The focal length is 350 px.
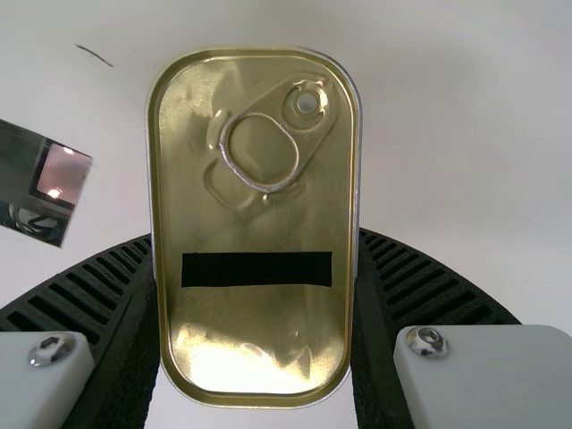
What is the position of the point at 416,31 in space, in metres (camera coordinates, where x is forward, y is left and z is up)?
(0.218, -0.081, 0.114)

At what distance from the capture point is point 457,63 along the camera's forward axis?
0.724ft

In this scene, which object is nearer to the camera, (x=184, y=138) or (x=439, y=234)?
(x=184, y=138)

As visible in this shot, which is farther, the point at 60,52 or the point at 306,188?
the point at 60,52

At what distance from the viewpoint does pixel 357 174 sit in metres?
0.090

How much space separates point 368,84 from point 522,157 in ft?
0.369

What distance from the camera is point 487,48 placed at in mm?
221

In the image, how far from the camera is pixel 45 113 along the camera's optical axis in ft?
0.694

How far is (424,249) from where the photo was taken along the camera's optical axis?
0.229 metres

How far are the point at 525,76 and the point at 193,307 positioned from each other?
0.813 ft

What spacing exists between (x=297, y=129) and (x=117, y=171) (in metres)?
0.167

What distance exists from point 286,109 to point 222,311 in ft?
0.182

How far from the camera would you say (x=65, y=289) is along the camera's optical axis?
81mm

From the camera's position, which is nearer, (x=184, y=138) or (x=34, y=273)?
(x=184, y=138)

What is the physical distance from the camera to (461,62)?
22.1cm

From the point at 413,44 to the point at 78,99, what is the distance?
8.27 inches

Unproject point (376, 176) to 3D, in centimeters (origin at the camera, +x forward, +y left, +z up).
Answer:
(22.4, -5.7, 2.4)

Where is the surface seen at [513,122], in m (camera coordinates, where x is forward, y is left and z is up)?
(0.225, -0.147, 0.059)

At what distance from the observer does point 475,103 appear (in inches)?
8.79

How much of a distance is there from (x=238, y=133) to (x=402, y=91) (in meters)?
0.167

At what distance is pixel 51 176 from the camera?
215 millimetres
